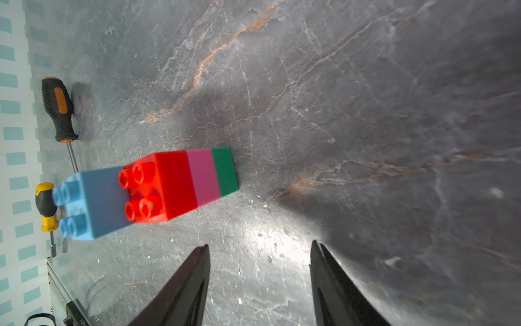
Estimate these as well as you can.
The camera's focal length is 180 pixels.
<question>How far in the gripper's pointing direction does the short blue brick near <93, 197> lie beyond the fingertips? (Unit: inches)</question>
<answer>About 0.4 inches.</answer>
<question>How far is the short blue brick near <93, 197> displaced sideways from the gripper fingers? (Unit: inches)</question>
<answer>I'd say 3.4 inches left.</answer>
<question>Distance of the pink brick near <205, 181> from the gripper fingertips? (Unit: inches)</question>
<answer>Close to 2.2 inches.</answer>
<question>How far into the scene is the green brick near <226, 178>, counting from the camera? (Unit: inches)</question>
<answer>5.0 inches from the camera.</answer>
